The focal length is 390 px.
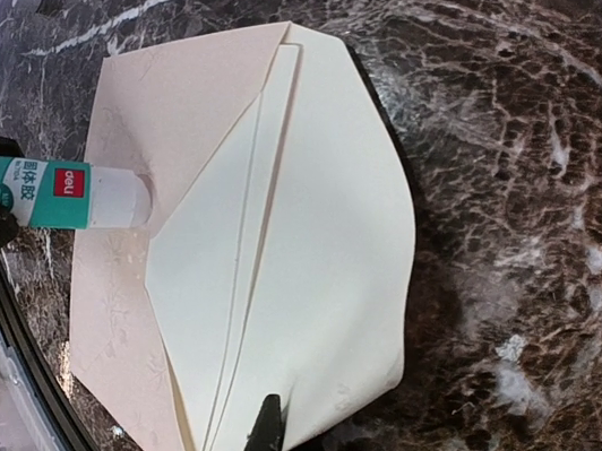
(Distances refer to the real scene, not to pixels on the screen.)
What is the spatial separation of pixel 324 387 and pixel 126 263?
0.303 ft

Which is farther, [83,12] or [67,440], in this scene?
[67,440]

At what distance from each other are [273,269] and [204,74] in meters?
0.07

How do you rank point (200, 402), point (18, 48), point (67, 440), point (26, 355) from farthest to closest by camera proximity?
point (18, 48), point (26, 355), point (67, 440), point (200, 402)

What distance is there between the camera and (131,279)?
0.14 m

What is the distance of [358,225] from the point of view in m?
0.09

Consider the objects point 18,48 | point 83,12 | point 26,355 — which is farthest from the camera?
point 18,48

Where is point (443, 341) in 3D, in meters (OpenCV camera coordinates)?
(0.030, 0.025, 0.076)

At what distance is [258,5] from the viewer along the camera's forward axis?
102 mm

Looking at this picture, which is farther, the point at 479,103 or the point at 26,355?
the point at 26,355

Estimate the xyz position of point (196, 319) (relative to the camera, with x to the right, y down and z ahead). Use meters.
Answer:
(-0.032, 0.029, 0.115)

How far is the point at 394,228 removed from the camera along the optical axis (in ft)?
0.26

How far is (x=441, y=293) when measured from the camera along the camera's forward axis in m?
0.08

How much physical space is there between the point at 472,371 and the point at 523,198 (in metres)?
0.04

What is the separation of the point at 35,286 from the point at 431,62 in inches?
10.12

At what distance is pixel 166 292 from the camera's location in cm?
12.4

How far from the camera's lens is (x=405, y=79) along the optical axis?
0.08m

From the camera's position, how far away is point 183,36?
0.12m

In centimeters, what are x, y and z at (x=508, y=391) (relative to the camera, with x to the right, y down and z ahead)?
(4.3, 3.5, 6.8)

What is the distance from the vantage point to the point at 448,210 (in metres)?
0.07

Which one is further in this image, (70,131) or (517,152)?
(70,131)

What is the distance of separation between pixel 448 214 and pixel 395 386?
40 mm
